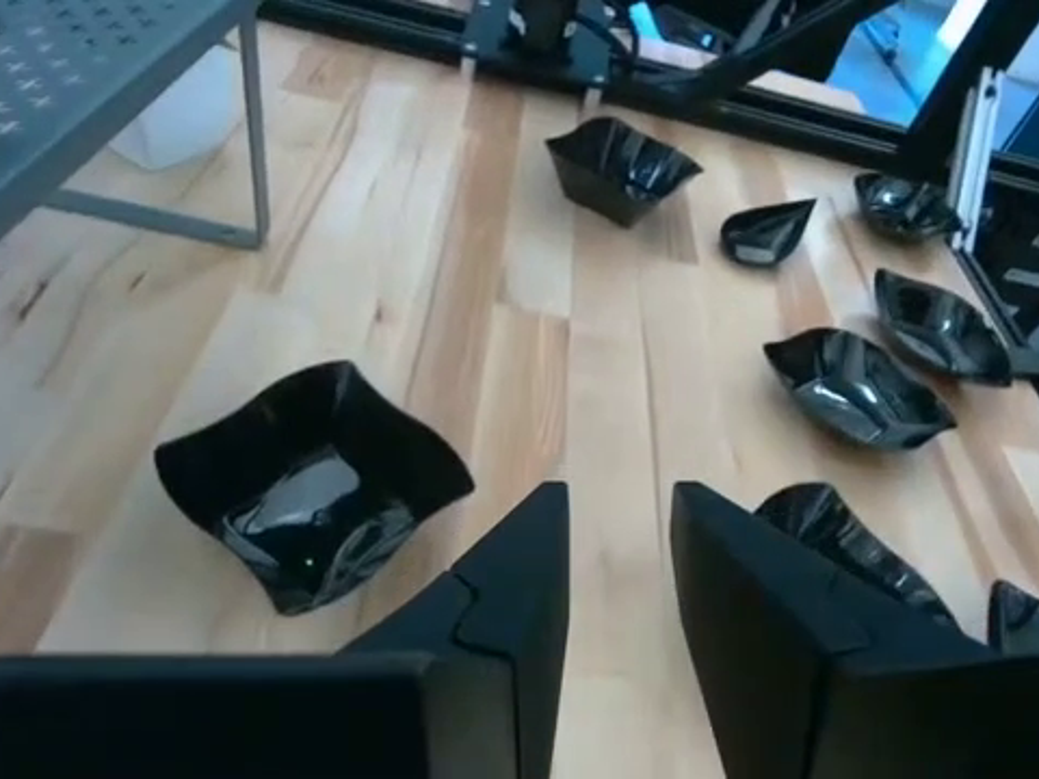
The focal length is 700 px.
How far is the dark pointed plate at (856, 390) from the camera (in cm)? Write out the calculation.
True size ≈ 8.7 cm
Opposite edges: (790, 337), (921, 444)
Size in the image = √((921 - 790)² + (444 - 337)²) = 169 px
Distance from the camera = focal length · true size / size in the image = 700 · 8.7 / 169 = 36.0 cm
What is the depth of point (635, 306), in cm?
41.7
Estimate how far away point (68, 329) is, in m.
0.310
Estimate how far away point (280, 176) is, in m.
0.423
